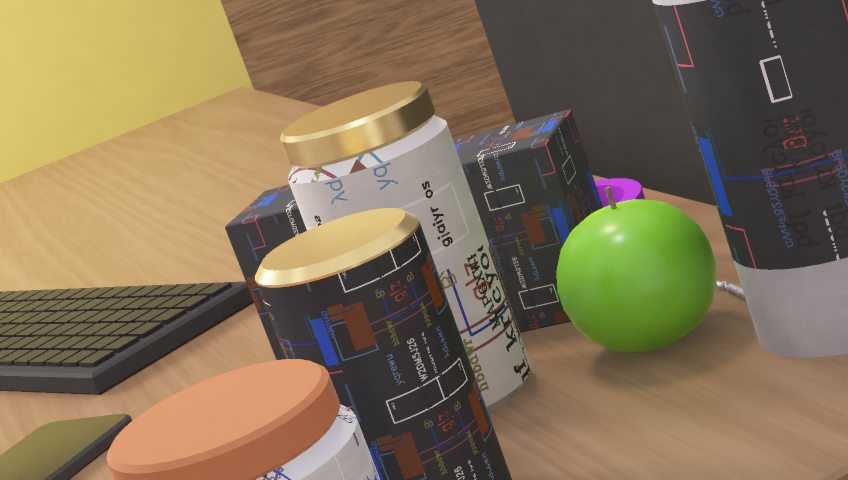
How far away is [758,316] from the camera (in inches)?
29.25

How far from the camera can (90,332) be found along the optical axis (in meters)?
1.105

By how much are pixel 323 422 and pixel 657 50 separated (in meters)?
1.184

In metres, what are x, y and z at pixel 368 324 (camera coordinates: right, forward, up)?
(-0.020, 0.644, -0.031)

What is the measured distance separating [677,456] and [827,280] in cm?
9.7

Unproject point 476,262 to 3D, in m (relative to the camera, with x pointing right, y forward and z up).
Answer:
(0.023, 0.777, -0.010)

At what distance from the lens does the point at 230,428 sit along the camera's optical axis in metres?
0.569

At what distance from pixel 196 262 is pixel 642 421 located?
0.601 meters

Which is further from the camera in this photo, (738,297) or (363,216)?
(738,297)

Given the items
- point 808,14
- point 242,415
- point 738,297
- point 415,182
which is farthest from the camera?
point 738,297

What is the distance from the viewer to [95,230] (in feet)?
4.943

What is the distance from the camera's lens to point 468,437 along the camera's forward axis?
2.190ft

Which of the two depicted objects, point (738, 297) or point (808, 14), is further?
point (738, 297)

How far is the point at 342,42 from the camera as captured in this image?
391.2 cm

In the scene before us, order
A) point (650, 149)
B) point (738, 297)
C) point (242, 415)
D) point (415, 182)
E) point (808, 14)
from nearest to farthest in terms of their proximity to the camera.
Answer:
point (242, 415), point (808, 14), point (415, 182), point (738, 297), point (650, 149)

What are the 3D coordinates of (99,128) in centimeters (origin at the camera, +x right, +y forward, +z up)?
(-36.4, 197.9, 12.5)

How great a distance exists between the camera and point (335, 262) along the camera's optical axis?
640 millimetres

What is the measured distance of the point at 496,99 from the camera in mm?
3925

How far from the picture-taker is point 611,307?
2.508ft

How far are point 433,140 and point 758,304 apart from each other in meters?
0.155

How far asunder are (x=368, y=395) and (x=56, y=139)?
1381 mm

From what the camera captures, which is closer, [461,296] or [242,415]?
[242,415]

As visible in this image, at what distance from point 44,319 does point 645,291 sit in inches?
21.59
